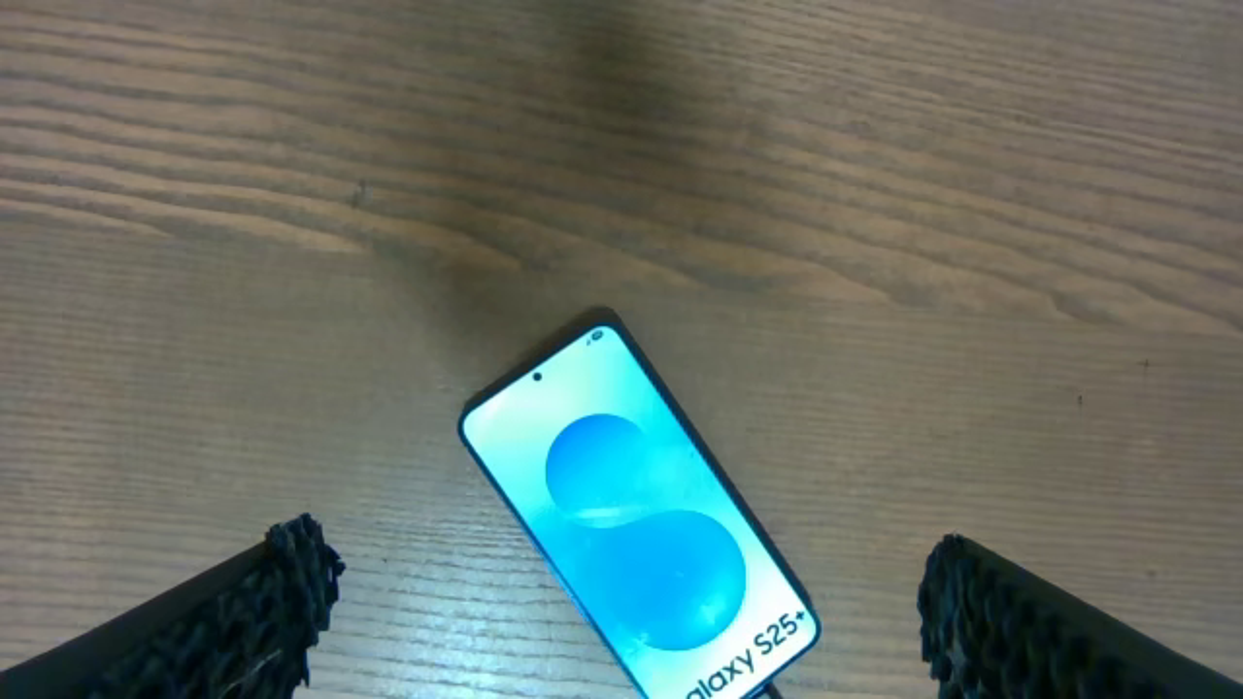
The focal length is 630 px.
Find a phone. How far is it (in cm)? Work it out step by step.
Location: (579, 437)
Endpoints: (559, 579), (720, 470)
Size in pixels = √((720 - 559)² + (579 - 470)²) = 194 px
True size ≈ 7.5 cm
Depth = focal length · true size / size in pixels = 630 · 7.5 / 194 = 24.4 cm
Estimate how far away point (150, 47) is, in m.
0.244
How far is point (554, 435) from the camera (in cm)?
24.5
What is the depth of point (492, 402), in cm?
24.2
